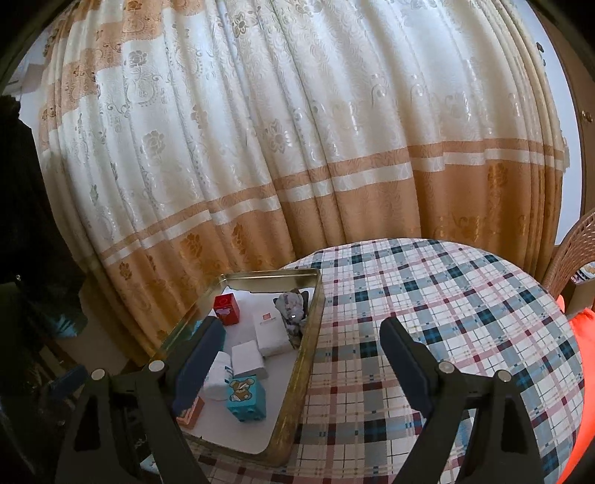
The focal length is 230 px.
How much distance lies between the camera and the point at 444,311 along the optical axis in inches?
10.20

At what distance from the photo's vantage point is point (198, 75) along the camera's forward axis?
423mm

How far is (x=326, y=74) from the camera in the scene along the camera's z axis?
371 mm

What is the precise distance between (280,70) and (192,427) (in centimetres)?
63.3

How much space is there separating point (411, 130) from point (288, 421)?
22.40 inches

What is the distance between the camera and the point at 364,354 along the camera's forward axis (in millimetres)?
249

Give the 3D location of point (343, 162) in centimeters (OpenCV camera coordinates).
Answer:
(9.3, -19.8, 45.2)

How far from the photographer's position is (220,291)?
16.05 inches

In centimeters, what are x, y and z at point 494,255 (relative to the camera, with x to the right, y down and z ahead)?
(34.2, -0.1, 29.4)

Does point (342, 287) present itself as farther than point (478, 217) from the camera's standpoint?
No

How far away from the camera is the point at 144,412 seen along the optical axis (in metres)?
0.045

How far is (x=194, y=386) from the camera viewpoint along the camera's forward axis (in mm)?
73

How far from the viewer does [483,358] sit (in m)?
0.171

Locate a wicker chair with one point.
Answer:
(572, 261)

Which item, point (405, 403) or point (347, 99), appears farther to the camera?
point (347, 99)

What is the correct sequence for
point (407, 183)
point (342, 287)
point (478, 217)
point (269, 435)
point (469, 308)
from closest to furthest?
point (269, 435), point (469, 308), point (342, 287), point (407, 183), point (478, 217)

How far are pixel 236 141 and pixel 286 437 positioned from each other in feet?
2.020

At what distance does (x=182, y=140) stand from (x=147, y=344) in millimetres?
968
